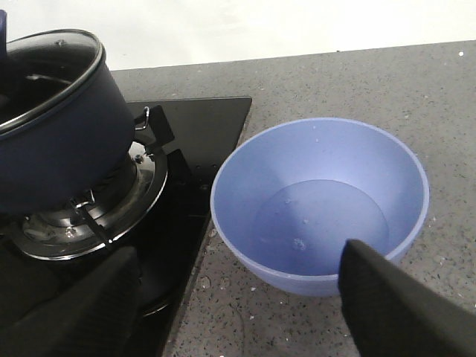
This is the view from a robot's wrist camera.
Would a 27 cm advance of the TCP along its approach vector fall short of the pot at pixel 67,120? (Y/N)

N

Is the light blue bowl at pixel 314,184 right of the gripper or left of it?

right

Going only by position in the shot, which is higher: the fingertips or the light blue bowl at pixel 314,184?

the light blue bowl at pixel 314,184

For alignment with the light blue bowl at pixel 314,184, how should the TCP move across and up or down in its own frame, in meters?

0.069 m right, then 0.056 m down

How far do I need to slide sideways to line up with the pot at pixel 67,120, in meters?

0.129 m left

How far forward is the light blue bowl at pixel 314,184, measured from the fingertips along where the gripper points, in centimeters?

approx. 20.4 cm

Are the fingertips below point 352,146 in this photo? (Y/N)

Y

